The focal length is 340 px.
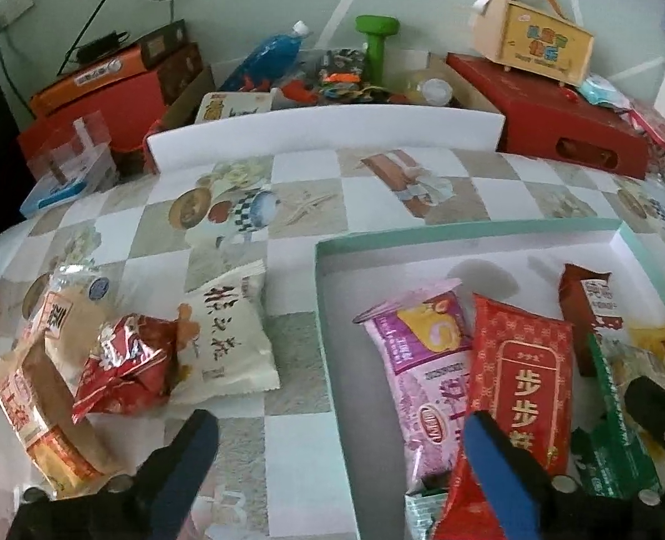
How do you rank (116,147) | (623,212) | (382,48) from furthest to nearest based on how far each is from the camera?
(382,48), (116,147), (623,212)

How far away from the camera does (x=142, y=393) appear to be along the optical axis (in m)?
0.147

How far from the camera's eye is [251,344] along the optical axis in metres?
0.181

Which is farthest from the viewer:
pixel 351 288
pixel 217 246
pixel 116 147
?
pixel 116 147

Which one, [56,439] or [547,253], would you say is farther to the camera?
[547,253]

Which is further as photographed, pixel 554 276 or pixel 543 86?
pixel 543 86

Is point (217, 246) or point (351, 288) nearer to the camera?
point (351, 288)

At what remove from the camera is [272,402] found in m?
0.175

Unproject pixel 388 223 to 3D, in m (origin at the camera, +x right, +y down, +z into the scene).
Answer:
(0.043, -0.036, 0.260)

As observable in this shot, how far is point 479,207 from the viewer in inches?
10.73

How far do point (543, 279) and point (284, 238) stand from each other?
0.197 m

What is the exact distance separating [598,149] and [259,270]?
0.535 m

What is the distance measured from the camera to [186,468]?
0.072m

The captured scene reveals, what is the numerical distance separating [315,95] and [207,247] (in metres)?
0.307

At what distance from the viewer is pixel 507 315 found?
14.4cm

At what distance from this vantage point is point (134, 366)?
0.460ft

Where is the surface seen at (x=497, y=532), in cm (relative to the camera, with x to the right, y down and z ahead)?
(6.9, 10.5, 9.7)

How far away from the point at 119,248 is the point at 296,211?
6.21 inches

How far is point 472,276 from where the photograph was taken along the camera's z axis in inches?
8.81

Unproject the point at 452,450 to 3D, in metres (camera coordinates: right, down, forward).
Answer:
(0.052, 0.076, 0.125)

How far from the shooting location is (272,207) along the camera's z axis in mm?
273

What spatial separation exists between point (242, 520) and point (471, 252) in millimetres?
226

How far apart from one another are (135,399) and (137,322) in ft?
0.134
